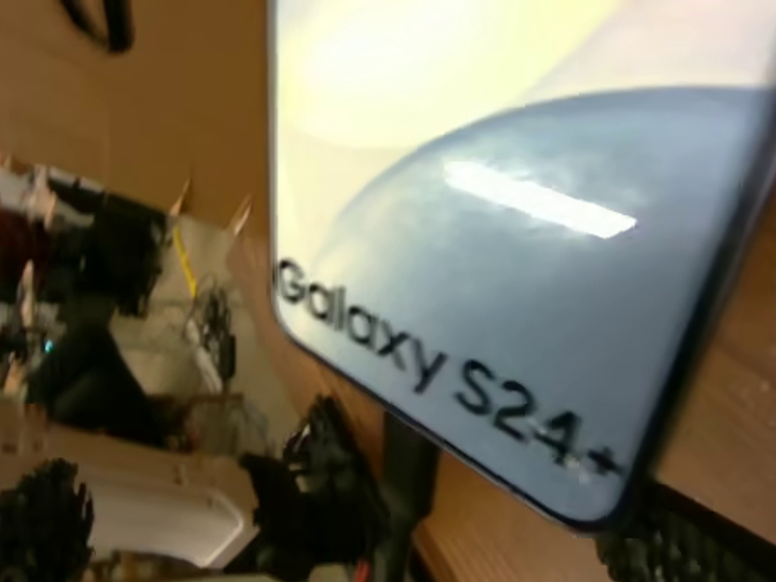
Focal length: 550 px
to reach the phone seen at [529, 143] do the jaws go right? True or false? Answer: true
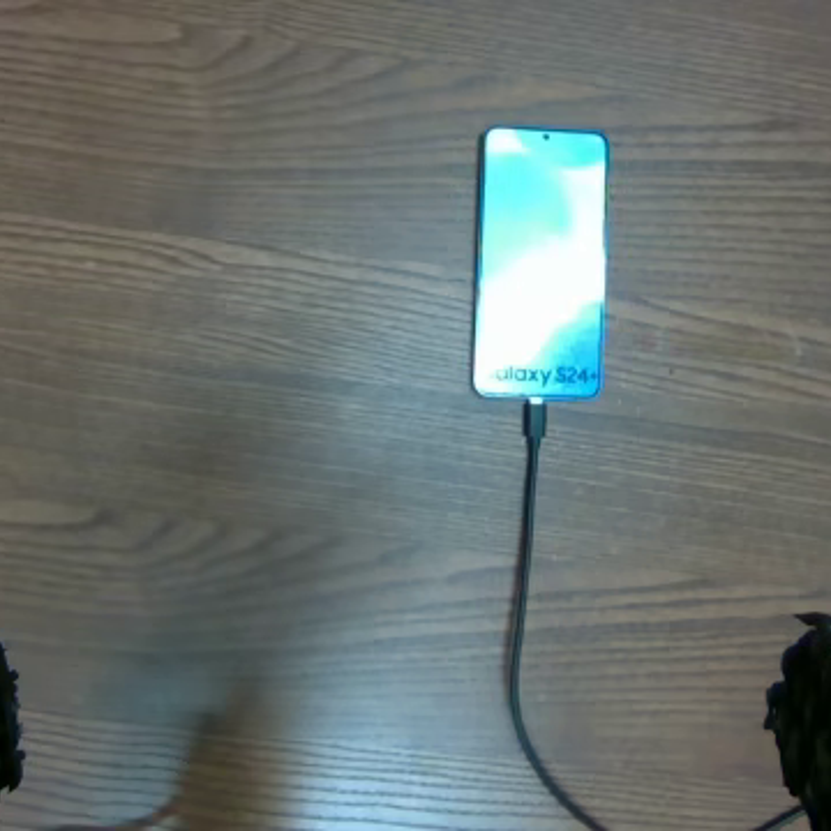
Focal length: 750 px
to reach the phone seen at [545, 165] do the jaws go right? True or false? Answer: true
